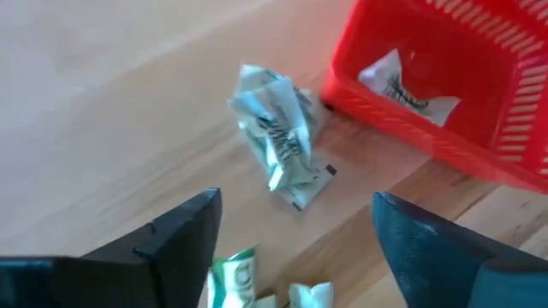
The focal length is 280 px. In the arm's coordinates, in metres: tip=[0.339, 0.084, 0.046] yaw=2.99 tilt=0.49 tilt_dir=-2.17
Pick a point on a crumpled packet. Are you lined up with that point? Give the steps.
Crumpled packet: at (278, 136)
Going straight down, the gripper lands at: (274, 198)
Error right in the image ≈ -0.002 m
Error up in the image ≈ 0.033 m
Image right, in the arm's axes = (cos(yaw), sin(yaw)) = (cos(2.99), sin(2.99)) = (-0.989, 0.151)
Image up, in the arm's axes = (-sin(yaw), cos(yaw)) = (-0.151, -0.989)
Move = error right * image right + error up * image up = -0.002 * (-0.989, 0.151) + 0.033 * (-0.151, -0.989) = (-0.003, -0.033) m
New position = tip + move = (0.339, 0.084) + (-0.003, -0.033) = (0.336, 0.051) m
Distance to move = sqrt((-0.003)^2 + (-0.033)^2) = 0.033 m
Lined up (within 0.02 m)? 0.033 >= 0.02, so no
